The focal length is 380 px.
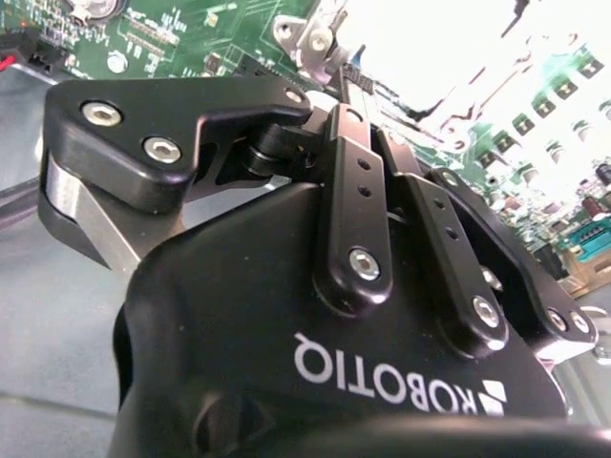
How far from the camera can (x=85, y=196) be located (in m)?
0.071

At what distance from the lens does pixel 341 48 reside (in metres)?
0.142

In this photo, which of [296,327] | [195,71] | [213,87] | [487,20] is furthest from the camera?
[195,71]

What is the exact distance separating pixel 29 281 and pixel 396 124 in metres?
0.146

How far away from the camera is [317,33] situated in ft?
0.458

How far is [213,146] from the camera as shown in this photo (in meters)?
0.092

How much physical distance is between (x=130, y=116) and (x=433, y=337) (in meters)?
0.070

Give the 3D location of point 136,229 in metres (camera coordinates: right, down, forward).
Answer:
(-0.031, 0.000, 0.069)

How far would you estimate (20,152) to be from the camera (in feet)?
0.413

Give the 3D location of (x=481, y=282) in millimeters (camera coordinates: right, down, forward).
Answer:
(35, 11, 75)

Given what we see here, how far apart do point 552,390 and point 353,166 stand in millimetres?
59

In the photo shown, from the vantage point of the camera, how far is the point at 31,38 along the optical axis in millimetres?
138

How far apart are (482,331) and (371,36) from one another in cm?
11.5

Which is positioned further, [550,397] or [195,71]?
[195,71]

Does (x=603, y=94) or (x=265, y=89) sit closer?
(x=265, y=89)

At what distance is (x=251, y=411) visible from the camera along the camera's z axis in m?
0.046

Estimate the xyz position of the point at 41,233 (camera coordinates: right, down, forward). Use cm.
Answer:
(-7.9, 0.2, 11.3)

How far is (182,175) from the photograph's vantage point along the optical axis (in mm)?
69

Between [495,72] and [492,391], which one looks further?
[495,72]

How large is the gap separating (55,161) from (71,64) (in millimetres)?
111

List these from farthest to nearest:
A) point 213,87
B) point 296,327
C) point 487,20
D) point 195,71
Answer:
point 195,71, point 487,20, point 213,87, point 296,327

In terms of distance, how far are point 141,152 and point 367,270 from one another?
45 mm

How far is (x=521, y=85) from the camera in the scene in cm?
15.5
